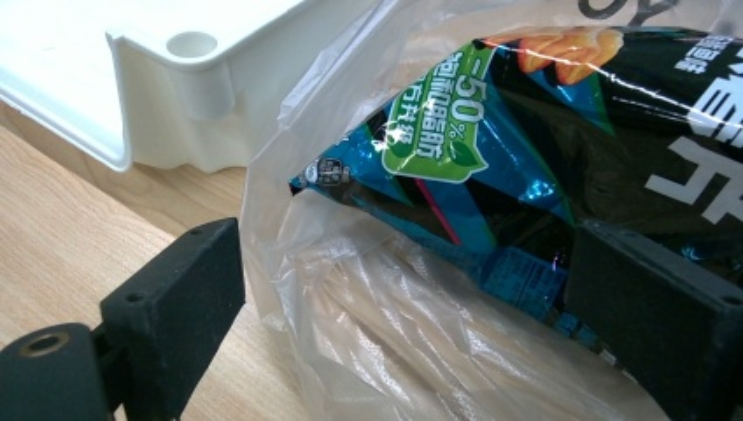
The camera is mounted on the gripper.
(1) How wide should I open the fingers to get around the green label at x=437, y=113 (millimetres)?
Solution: about 32 mm
